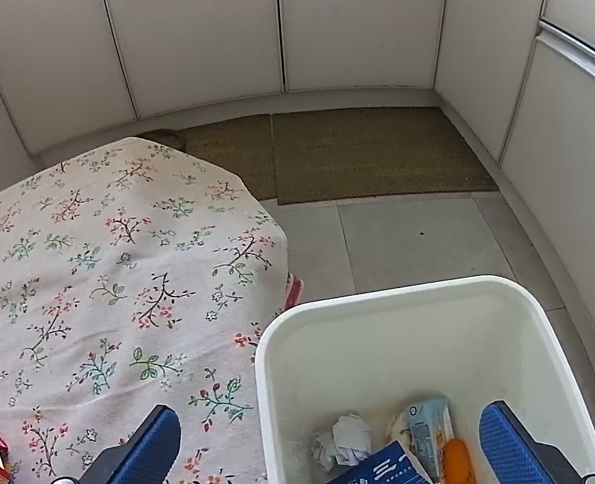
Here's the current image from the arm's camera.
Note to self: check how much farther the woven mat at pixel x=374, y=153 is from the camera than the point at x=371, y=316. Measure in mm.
579 mm

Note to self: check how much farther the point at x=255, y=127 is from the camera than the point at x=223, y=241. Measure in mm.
635 mm

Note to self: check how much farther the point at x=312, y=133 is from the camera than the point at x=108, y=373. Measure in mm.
686 mm

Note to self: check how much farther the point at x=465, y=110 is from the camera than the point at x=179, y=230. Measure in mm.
400 mm

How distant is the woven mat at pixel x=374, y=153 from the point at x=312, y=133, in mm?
175 mm

